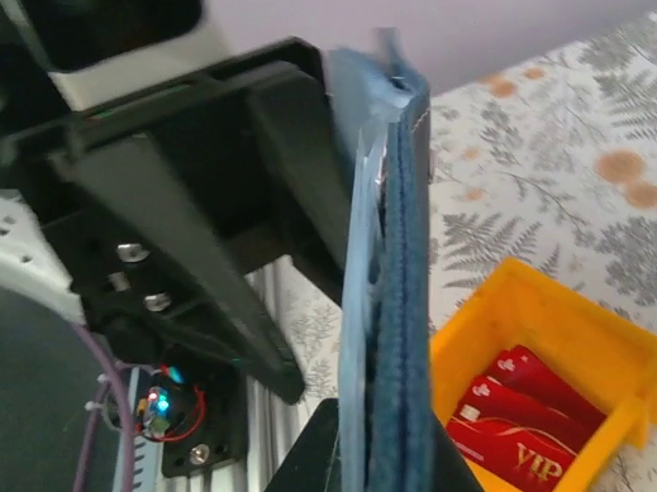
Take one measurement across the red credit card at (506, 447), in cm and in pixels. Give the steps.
Physical size ≈ 3.2 cm
Opposite edges: (492, 472), (518, 427)
Size in pixels = √((518 - 492)² + (472 - 427)²) = 52 px
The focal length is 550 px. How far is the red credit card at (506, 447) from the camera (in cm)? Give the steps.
Depth = focal length × physical size / size in pixels = 550 × 3.2 / 52 = 33.8 cm
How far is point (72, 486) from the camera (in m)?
0.444
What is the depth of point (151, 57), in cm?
15.2
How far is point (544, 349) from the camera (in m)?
0.386
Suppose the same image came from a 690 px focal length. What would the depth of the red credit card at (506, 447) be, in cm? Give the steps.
Depth = focal length × physical size / size in pixels = 690 × 3.2 / 52 = 42.5 cm
